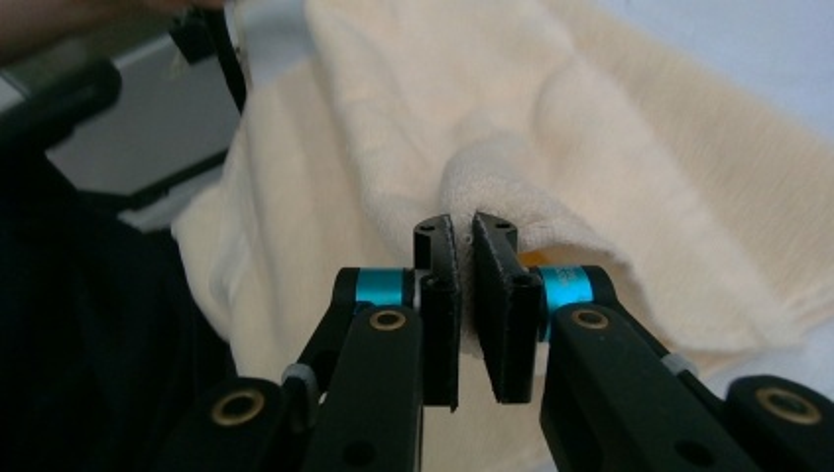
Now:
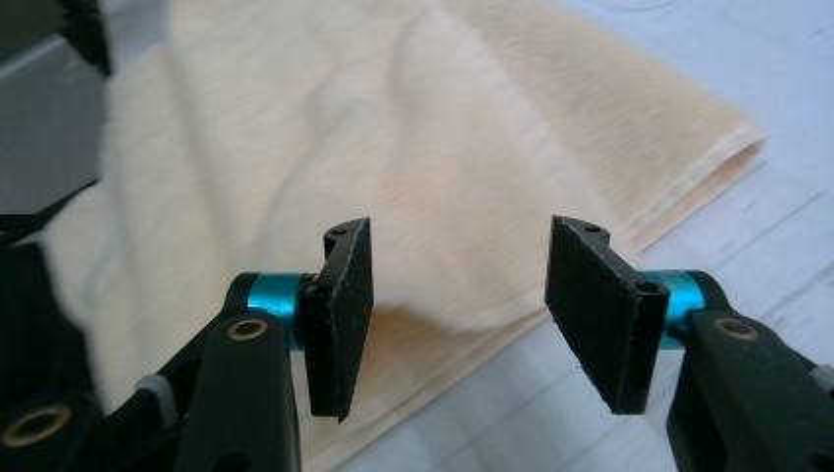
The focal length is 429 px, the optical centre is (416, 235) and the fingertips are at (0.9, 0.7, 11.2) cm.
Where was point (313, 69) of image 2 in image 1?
[455, 106]
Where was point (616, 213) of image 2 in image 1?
[777, 289]
